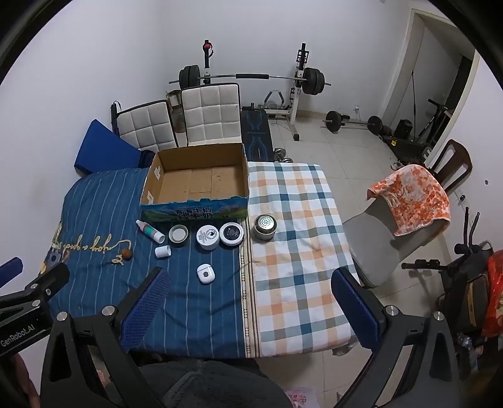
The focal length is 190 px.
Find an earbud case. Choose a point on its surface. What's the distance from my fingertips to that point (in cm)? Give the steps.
Where the fingertips would meet: at (251, 266), depth ≈ 12.9 cm
Earbud case: at (205, 274), depth ≈ 50.6 cm
Ahead = object depth − fingertip depth = 50.6 − 12.9 = 37.7 cm
Right of the fingertips ≈ -12.3 cm
Down from the fingertips ≈ 13.2 cm
Straight-line distance = √(ahead² + right² + down²) = √(37.7² + (-12.3)² + 13.2²) = 41.8 cm
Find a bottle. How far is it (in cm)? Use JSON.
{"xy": [150, 231], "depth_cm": 55.9}
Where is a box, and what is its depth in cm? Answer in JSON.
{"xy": [195, 213], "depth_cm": 58.0}
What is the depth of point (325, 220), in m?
0.619
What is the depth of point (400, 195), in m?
0.808
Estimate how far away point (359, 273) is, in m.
0.848
